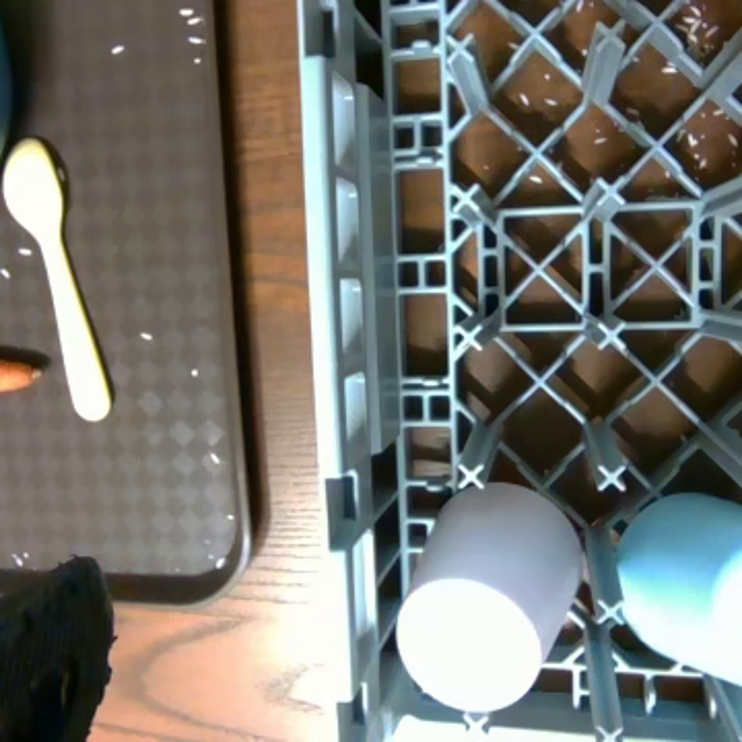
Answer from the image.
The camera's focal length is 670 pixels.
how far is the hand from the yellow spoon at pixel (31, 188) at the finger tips 37.3 cm.
